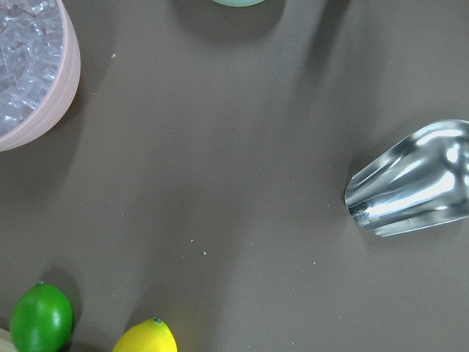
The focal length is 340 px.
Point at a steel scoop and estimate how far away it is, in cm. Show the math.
Location: (414, 188)
Edge pixels: (402, 141), (422, 227)
Apparent span = sqrt((422 - 402)^2 + (227 - 141)^2) = 88 px
Real span ≈ 9.1 cm
Depth = focal length * real span / apparent span = 340 * 9.1 / 88 = 35.2 cm
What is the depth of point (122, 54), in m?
0.39
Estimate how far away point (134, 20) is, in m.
0.39
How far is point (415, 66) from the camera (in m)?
0.38
